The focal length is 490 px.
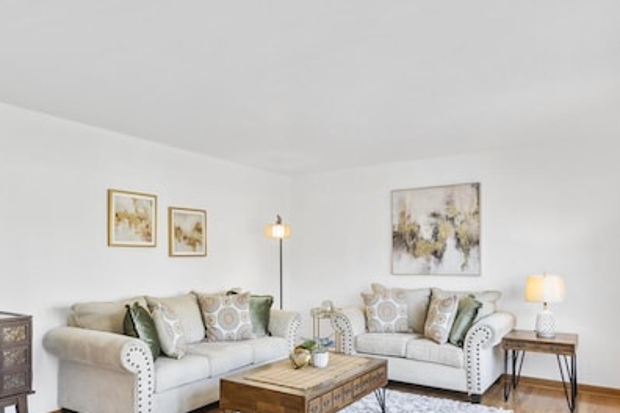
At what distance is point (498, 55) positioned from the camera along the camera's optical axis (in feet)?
9.31

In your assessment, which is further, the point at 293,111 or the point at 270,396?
the point at 293,111

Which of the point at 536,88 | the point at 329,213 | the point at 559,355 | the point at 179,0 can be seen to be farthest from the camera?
the point at 329,213

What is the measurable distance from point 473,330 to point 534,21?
2619 millimetres

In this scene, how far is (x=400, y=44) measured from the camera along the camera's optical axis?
8.80 feet

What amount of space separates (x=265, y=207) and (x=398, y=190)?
65.6 inches

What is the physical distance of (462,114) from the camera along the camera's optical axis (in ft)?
13.0

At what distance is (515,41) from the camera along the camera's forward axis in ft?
8.75

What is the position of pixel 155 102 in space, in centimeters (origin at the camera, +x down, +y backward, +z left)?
(-74, -358, 112)

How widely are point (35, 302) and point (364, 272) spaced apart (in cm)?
366

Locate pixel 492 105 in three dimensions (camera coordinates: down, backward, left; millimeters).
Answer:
(-731, -3742, -1342)

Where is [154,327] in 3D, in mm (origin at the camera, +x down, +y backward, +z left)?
(952, -3676, 1221)

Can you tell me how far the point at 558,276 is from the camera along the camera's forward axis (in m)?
4.72

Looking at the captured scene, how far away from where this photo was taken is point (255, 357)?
4226mm

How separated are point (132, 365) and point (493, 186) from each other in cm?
397

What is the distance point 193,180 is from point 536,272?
3.64 m

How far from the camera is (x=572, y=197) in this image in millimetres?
4832

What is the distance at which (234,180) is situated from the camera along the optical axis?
18.8ft

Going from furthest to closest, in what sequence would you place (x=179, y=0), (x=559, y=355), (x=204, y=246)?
(x=204, y=246) > (x=559, y=355) > (x=179, y=0)

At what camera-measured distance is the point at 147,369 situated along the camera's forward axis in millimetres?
3233

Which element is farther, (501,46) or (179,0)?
(501,46)

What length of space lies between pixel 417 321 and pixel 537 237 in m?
1.47

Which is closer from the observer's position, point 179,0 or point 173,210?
point 179,0
